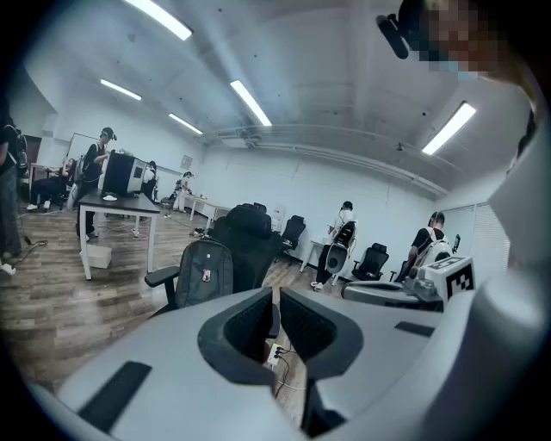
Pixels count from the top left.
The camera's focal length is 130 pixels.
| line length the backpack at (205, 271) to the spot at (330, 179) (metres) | 3.32 |
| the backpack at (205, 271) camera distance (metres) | 0.69 |
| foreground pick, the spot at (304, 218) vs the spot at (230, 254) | spot at (230, 254) |
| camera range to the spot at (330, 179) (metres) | 3.09 |
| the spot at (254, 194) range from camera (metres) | 3.93 |
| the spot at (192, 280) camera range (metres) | 0.61 |
